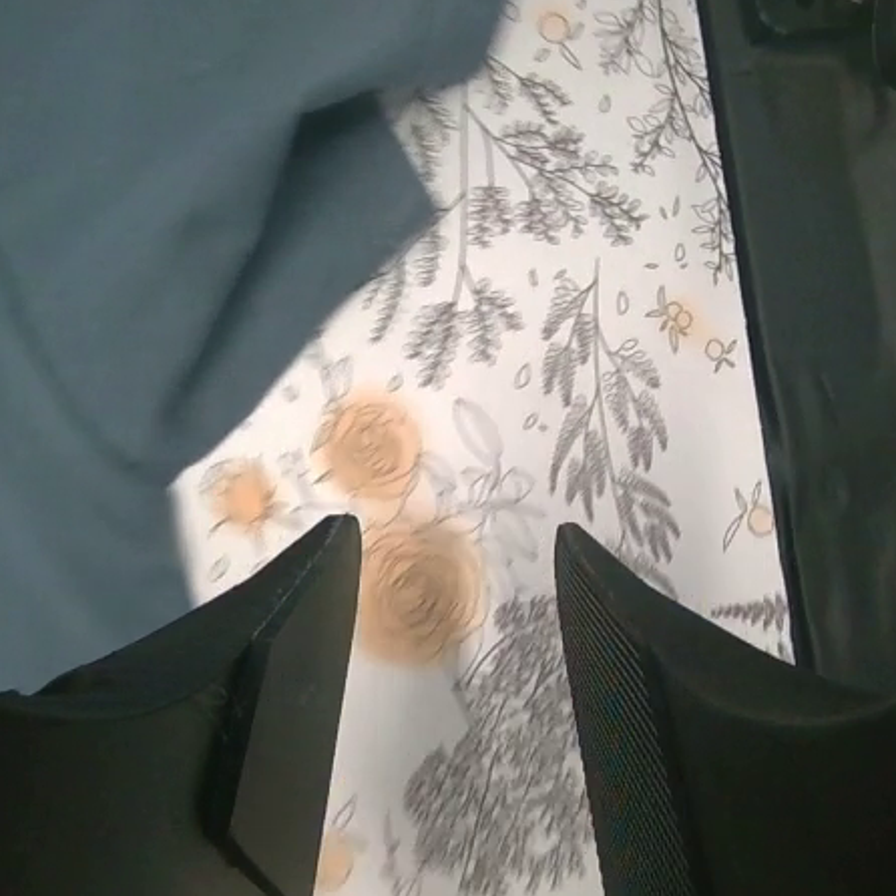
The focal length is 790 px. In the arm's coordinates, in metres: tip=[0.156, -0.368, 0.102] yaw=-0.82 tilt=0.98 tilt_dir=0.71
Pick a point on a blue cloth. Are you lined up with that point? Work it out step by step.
Blue cloth: at (119, 167)
Going straight down, the gripper lands at: (437, 532)
Gap right in the image ≈ -0.092 m
Gap up in the image ≈ 0.104 m
Image right, in the arm's axes = (cos(yaw), sin(yaw)) = (cos(-0.82), sin(-0.82)) = (0.682, -0.731)
Image up, in the arm's axes = (-sin(yaw), cos(yaw)) = (0.731, 0.682)
Move = gap right × image right + gap up × image up = -0.092 × (0.682, -0.731) + 0.104 × (0.731, 0.682) = (0.013, 0.138) m
Goal = tip + move = (0.156, -0.368) + (0.013, 0.138) = (0.169, -0.230) m
Distance to move = √(0.013² + 0.138²) = 0.139 m
Lined up (within 0.02 m)? 0.139 ≥ 0.02, so no
